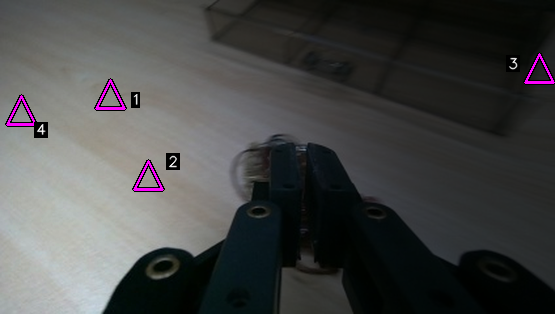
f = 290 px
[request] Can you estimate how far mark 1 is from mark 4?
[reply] The direct distance between mark 4 and mark 1 works out to 6.7 cm.
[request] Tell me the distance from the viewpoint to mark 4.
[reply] The distance from the camera to mark 4 is 21.3 cm.
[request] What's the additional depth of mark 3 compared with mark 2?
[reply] How much farther mark 3 is than mark 2 from the camera: 2.9 cm.
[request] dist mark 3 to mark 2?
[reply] The distance separating mark 3 and mark 2 is roughly 27.0 cm.
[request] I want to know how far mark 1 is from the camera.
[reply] Looking through the camera, mark 1 is about 21.5 cm away.
